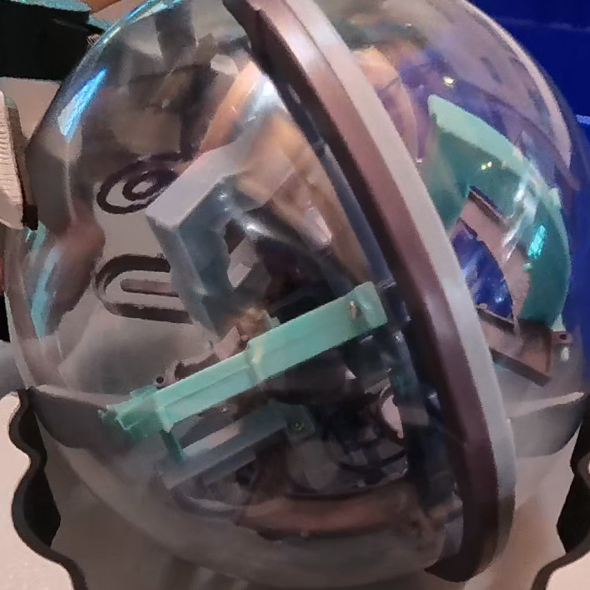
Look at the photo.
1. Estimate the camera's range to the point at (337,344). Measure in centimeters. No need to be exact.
Its depth is about 9 cm.
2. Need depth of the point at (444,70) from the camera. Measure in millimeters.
I'd estimate 108 mm.
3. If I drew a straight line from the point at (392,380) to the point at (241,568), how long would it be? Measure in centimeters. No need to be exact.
Around 5 cm.
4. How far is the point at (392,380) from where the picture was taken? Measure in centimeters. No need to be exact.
That's 9 cm.
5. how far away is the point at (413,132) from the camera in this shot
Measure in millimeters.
98 mm from the camera.
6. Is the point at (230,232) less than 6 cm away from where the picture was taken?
no
